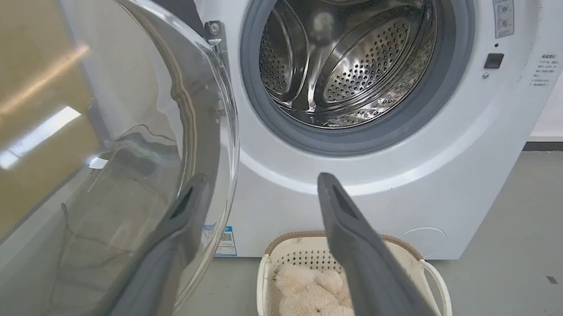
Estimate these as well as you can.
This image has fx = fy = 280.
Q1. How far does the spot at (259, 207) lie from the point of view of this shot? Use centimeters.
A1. 55.8 cm.

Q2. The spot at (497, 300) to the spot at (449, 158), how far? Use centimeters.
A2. 37.1 cm.

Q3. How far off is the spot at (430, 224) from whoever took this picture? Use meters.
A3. 0.575 m.

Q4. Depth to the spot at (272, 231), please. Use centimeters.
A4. 59.5 cm.

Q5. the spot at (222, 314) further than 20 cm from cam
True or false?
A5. True.

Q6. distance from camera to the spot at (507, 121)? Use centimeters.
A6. 44.1 cm.

